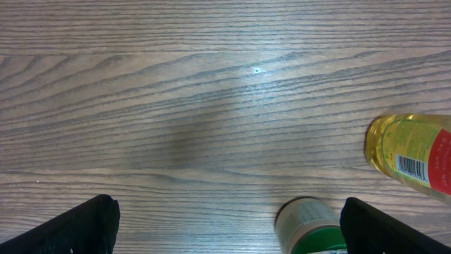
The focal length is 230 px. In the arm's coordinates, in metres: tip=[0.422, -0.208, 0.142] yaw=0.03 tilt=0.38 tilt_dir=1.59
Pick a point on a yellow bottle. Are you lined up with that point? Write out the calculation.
Yellow bottle: at (407, 144)
Where the gripper would land: (224, 148)
Offset right in the image ~ 0.150 m
Offset up in the image ~ 0.016 m
Image right, in the arm's axes = (cos(yaw), sin(yaw)) = (cos(0.03), sin(0.03)) = (1.000, 0.030)
Image up, in the arm's axes = (-sin(yaw), cos(yaw)) = (-0.030, 1.000)
Move = offset right * image right + offset up * image up = 0.150 * (1.000, 0.030) + 0.016 * (-0.030, 1.000) = (0.150, 0.021) m
Target = tip + move = (0.422, -0.208) + (0.150, 0.021) = (0.572, -0.187) m
Length of the move = sqrt(0.150**2 + 0.021**2) = 0.151 m
Lined up (within 0.02 m)? 0.151 >= 0.02, so no
